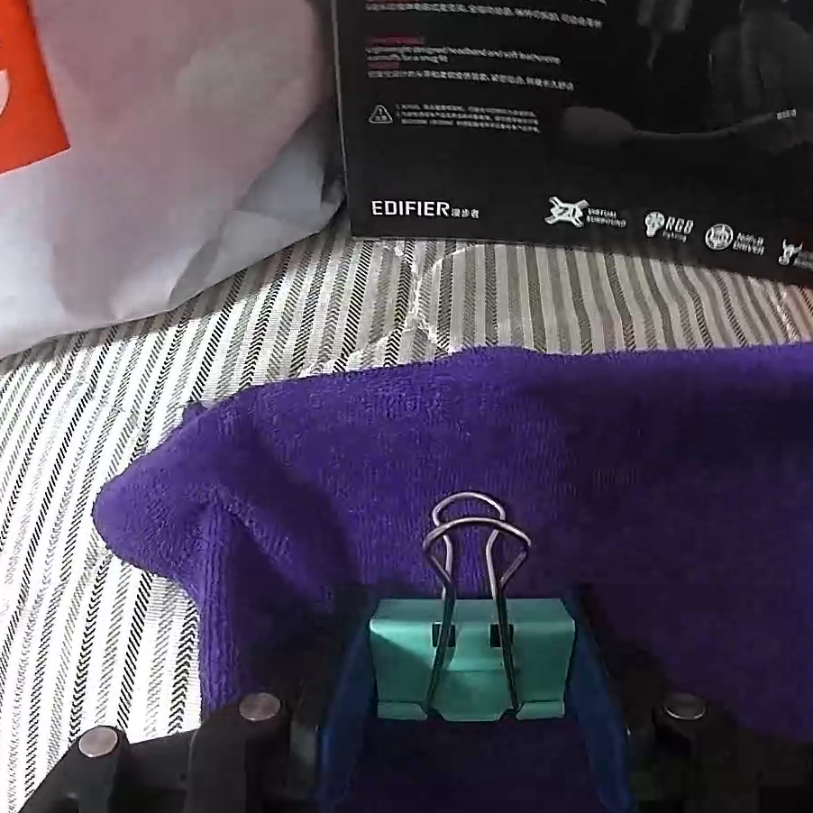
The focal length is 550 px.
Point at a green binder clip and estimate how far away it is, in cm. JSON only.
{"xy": [456, 658], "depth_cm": 10.6}
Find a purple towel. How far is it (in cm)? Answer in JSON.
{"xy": [771, 519], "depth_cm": 14.3}
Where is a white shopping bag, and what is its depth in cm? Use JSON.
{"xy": [60, 96], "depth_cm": 7.8}
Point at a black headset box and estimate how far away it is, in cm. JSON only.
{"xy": [671, 43], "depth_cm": 12.7}
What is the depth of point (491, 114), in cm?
15.5
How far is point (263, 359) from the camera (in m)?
0.17
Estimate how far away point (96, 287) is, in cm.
14.0
